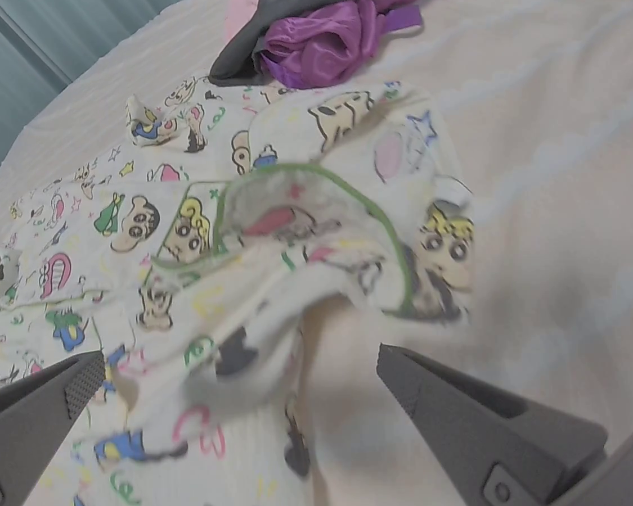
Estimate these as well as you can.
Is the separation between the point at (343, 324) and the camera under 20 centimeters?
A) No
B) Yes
B
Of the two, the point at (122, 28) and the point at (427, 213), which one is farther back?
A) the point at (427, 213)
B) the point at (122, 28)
B
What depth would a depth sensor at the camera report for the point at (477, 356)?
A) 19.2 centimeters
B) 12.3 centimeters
B
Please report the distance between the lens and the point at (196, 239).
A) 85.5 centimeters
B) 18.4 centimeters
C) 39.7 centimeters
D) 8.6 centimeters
B
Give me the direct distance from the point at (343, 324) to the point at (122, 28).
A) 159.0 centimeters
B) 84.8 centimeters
A
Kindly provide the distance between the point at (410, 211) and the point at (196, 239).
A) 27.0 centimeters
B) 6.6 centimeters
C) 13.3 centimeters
C
